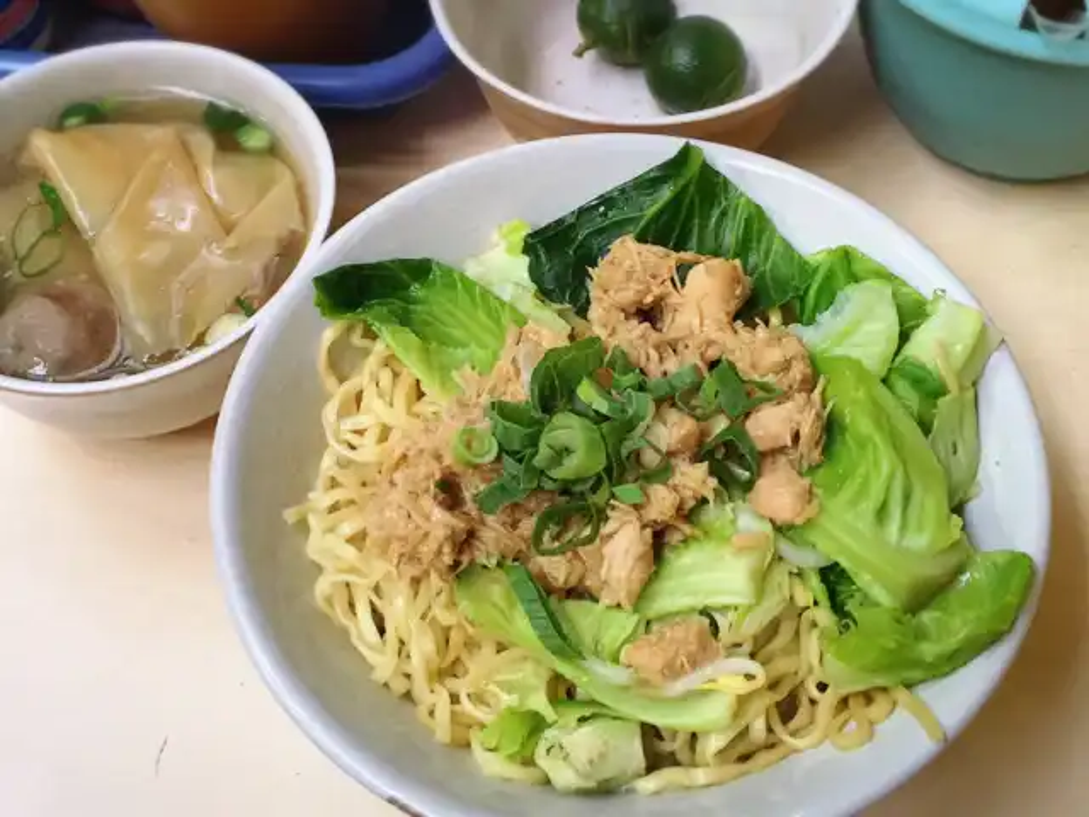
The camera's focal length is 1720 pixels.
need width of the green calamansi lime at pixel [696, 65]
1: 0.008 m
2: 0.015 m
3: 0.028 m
3
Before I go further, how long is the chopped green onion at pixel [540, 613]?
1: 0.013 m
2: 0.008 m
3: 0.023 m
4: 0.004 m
3
